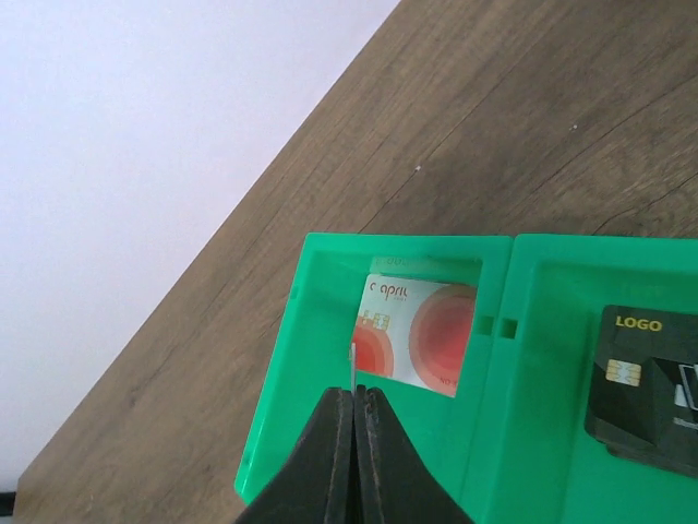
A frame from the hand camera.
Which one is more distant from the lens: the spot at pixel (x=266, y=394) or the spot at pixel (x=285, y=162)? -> the spot at pixel (x=285, y=162)
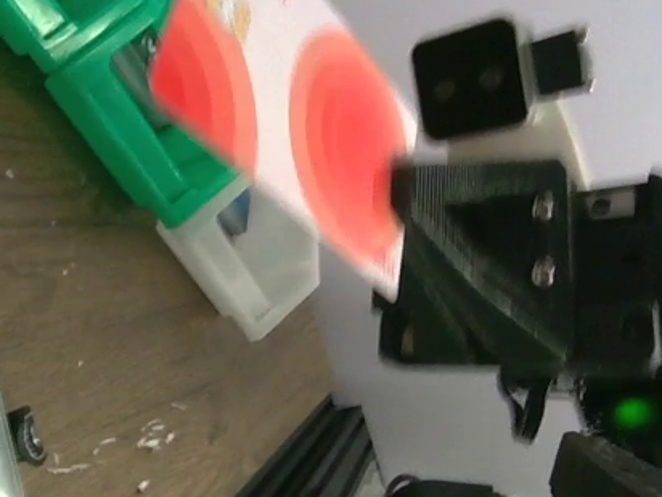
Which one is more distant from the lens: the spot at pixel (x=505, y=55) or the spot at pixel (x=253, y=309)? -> the spot at pixel (x=253, y=309)
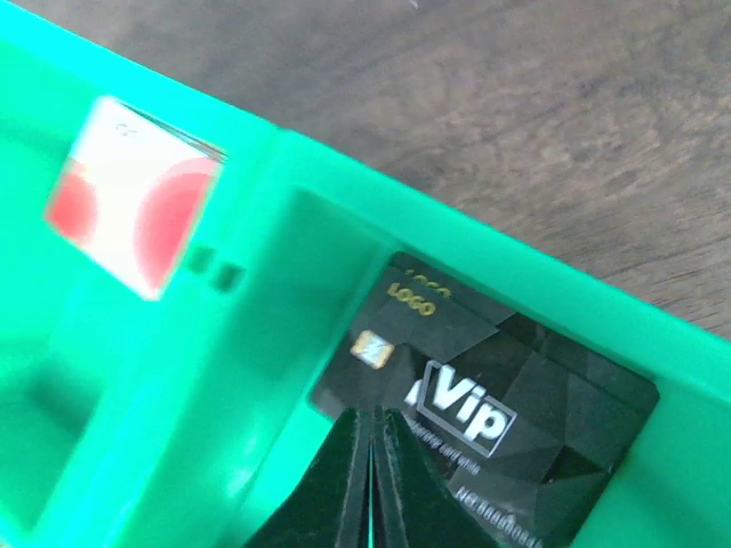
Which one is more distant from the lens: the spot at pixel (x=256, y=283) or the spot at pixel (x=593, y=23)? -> the spot at pixel (x=593, y=23)
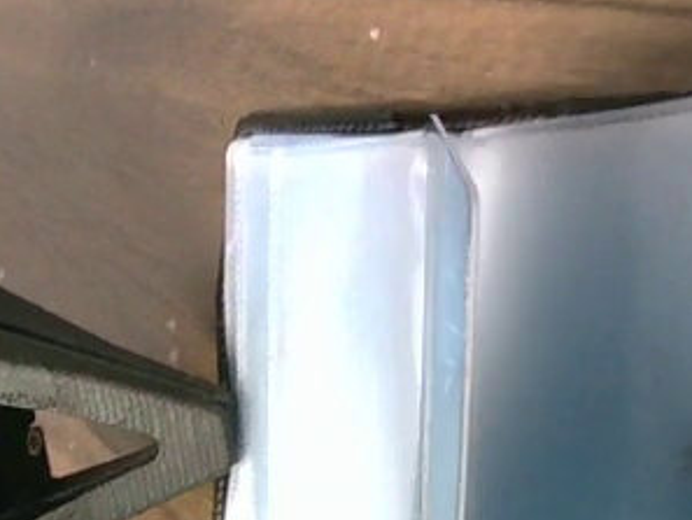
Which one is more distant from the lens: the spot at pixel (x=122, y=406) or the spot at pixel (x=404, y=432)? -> the spot at pixel (x=122, y=406)
